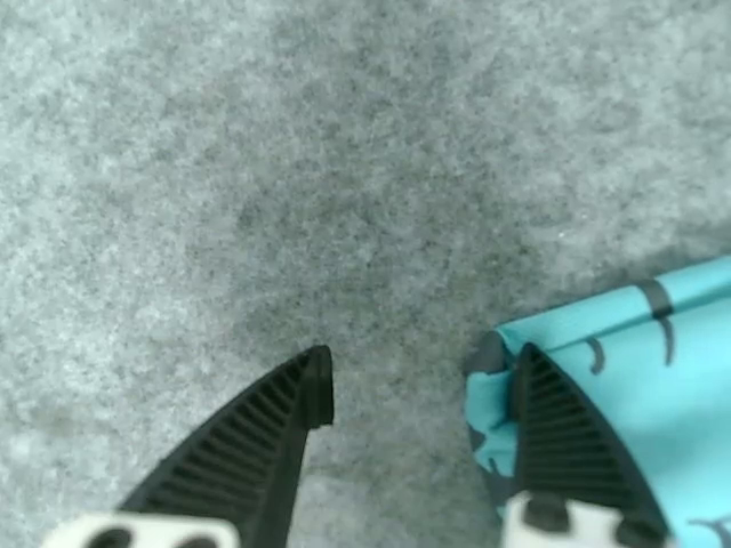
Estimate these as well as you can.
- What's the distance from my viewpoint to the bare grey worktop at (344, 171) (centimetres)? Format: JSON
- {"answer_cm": 11.4}
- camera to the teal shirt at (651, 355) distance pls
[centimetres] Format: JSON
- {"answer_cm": 10.8}
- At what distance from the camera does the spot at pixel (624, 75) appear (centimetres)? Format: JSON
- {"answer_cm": 10.8}
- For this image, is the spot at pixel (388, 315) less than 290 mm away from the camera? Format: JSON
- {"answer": true}
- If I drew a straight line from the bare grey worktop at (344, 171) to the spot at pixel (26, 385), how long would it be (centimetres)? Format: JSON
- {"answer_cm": 9.3}
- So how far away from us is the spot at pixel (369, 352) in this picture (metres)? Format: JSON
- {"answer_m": 0.121}
